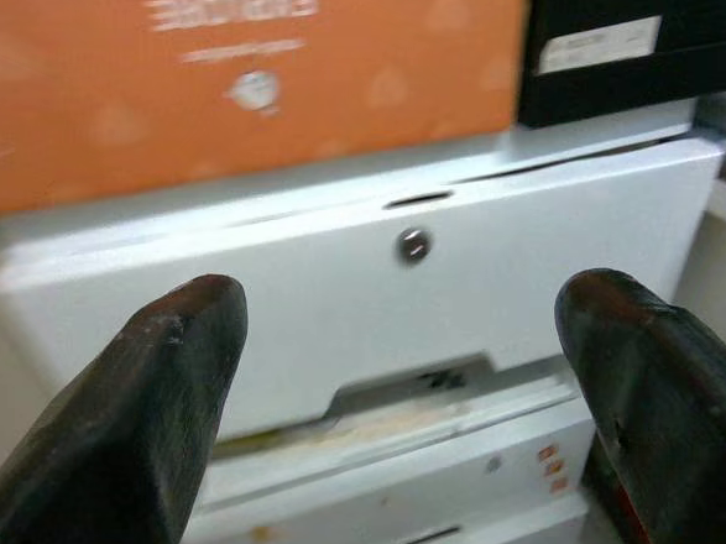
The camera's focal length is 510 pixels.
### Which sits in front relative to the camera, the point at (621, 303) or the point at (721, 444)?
point at (721, 444)

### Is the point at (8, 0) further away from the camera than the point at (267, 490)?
No

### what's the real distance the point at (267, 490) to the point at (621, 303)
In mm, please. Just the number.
432

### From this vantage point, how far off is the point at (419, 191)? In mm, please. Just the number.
295

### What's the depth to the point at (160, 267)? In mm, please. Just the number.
272

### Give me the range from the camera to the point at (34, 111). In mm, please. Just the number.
225

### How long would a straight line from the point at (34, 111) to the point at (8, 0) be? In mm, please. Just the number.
44

